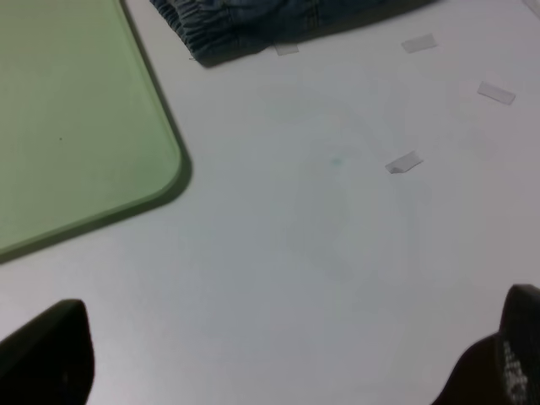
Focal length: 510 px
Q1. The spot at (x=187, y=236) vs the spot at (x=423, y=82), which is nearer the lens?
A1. The spot at (x=187, y=236)

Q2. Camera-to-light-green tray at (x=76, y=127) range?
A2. 42.9cm

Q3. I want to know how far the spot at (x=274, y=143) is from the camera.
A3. 42.7cm

